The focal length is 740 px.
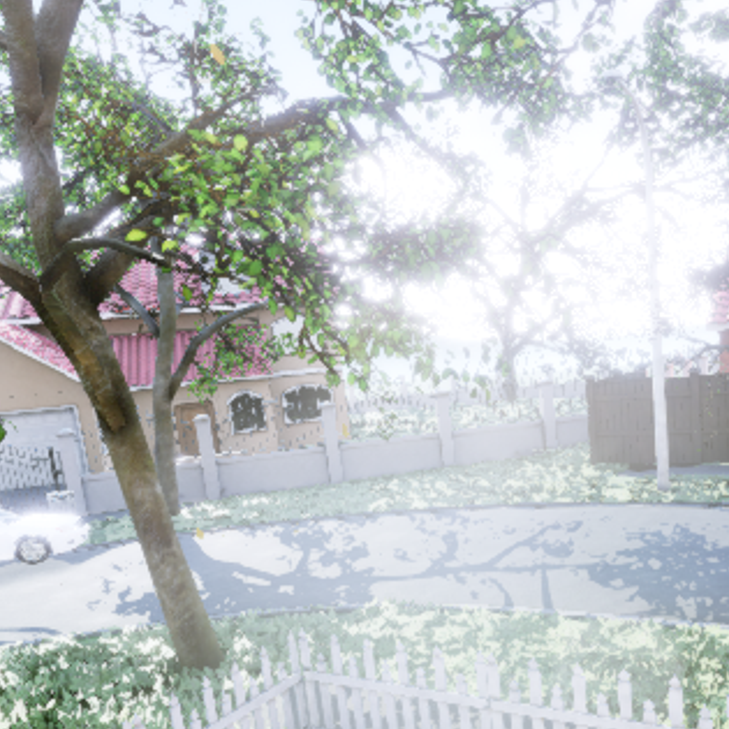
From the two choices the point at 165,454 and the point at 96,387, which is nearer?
the point at 96,387

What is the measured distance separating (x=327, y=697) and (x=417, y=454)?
57.9 ft

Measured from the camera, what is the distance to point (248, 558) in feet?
50.5

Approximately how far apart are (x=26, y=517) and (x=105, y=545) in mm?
1761

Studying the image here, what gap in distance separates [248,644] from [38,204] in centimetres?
581

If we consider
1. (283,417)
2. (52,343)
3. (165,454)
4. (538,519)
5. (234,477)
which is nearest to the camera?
(538,519)

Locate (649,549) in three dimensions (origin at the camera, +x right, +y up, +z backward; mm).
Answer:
(5045, -3272, -12187)

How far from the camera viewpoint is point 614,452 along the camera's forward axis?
20.3 meters

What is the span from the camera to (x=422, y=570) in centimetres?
1287

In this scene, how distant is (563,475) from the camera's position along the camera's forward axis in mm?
19995

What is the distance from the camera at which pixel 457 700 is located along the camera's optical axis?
579 centimetres

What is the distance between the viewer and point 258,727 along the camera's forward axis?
6341mm

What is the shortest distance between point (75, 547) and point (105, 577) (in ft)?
9.50

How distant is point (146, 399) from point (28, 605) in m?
17.3

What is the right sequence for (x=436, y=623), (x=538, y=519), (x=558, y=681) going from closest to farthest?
1. (x=558, y=681)
2. (x=436, y=623)
3. (x=538, y=519)

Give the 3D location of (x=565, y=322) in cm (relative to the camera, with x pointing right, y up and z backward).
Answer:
(196, 38, -706)

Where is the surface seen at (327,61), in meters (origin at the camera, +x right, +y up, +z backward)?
(-0.32, 3.45, -9.59)

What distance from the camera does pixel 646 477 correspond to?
18.3 metres

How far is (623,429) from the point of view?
20153 mm

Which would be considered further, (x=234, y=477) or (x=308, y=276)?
(x=234, y=477)

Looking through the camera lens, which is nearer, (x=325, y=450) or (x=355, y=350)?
(x=355, y=350)

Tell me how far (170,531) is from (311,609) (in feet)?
10.0

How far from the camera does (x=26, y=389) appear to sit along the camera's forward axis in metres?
26.8
